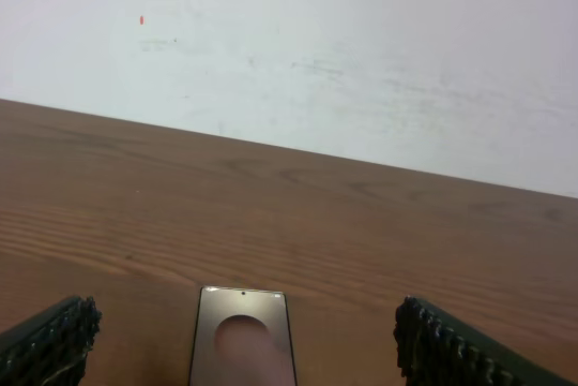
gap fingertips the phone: 20 cm
